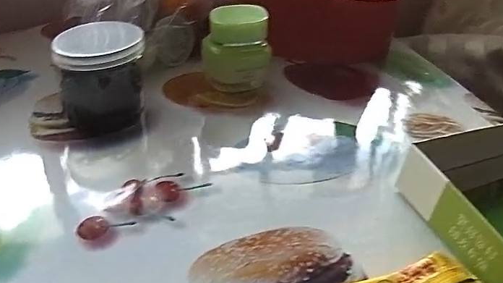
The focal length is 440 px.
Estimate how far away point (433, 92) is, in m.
0.43
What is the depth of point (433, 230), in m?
0.27
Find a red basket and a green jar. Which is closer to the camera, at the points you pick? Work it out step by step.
Red basket: at (331, 9), depth: about 39.7 cm
Green jar: at (235, 49), depth: about 34.1 cm
Comparison: 34.1 < 39.7
Answer: green jar
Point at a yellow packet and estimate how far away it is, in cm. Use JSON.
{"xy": [436, 281], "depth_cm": 21.9}
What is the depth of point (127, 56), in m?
0.28
